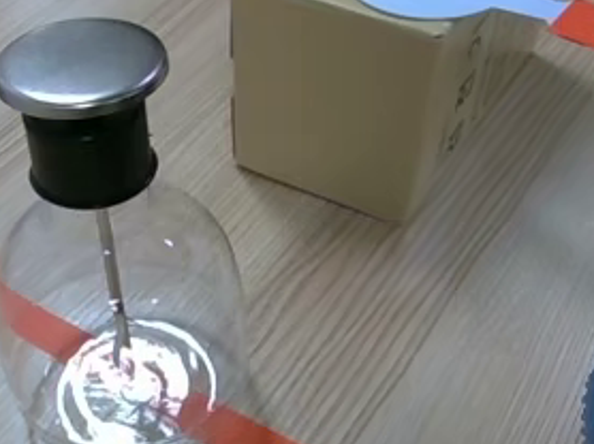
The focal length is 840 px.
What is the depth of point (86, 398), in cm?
29.4
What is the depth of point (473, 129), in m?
0.43
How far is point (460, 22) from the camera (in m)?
0.34
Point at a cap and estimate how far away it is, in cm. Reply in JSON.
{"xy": [80, 77], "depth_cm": 22.9}
